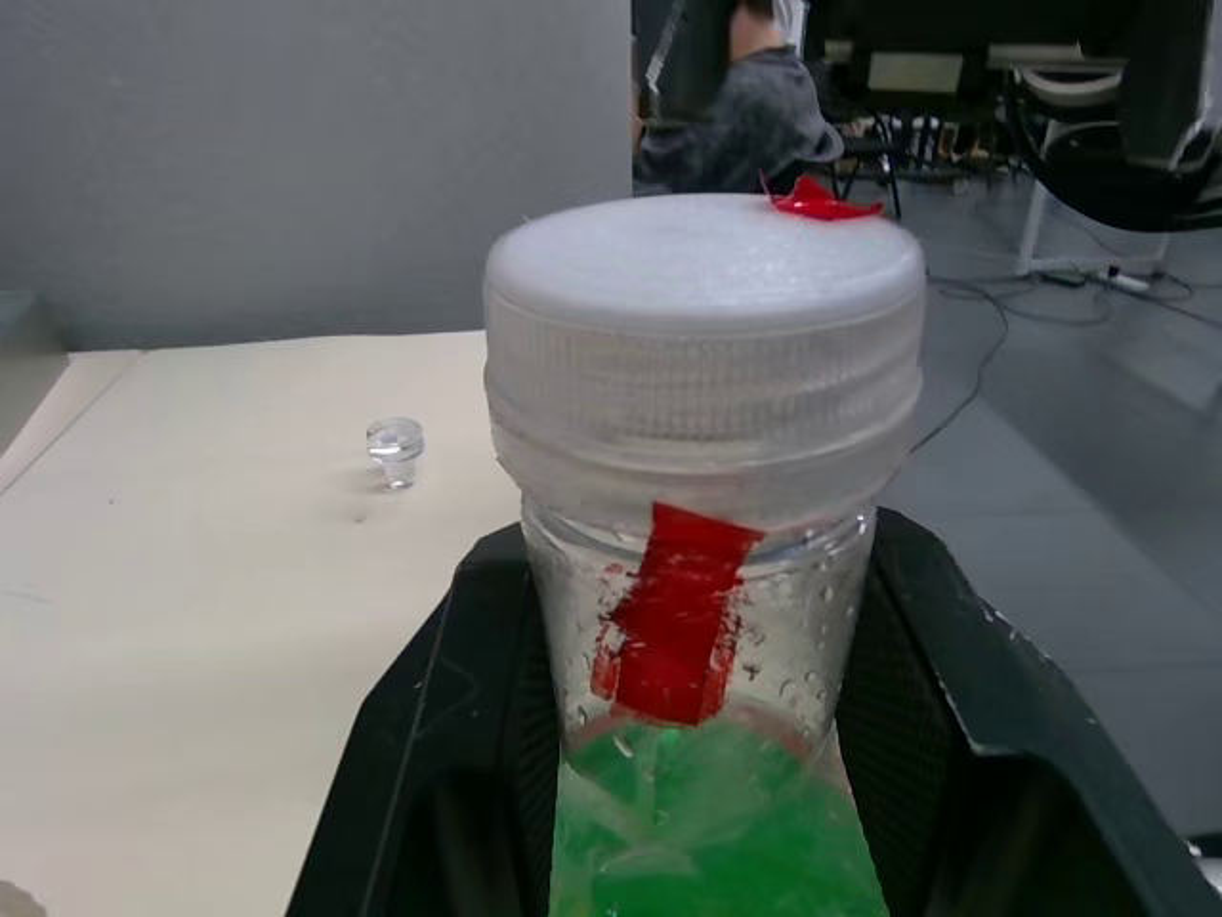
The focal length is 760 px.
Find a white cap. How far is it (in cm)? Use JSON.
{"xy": [701, 352], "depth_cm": 5.3}
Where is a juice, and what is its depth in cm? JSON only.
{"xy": [701, 822], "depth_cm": 7.7}
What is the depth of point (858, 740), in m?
0.073
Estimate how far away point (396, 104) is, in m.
0.532
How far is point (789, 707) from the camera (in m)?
0.070
